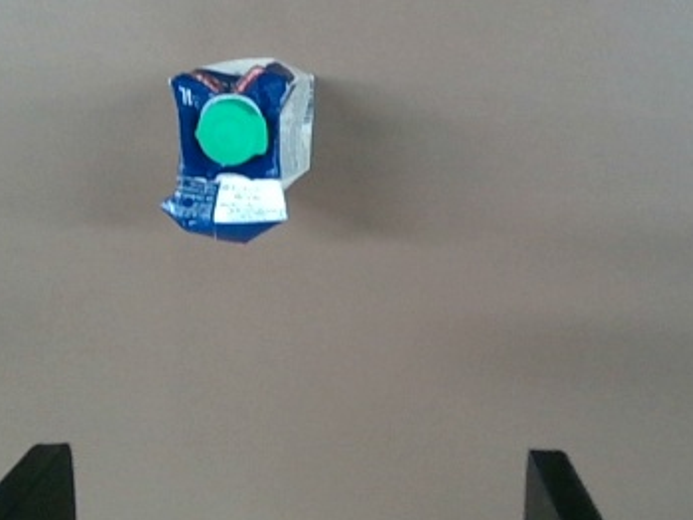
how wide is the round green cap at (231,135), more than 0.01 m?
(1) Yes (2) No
1
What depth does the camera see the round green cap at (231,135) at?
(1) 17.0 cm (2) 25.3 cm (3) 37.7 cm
3
